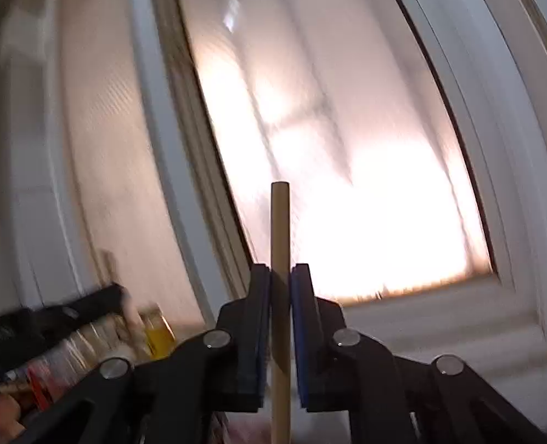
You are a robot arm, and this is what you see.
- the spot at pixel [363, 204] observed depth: 40 centimeters
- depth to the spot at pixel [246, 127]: 48 centimeters
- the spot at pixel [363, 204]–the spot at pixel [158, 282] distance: 35 centimeters
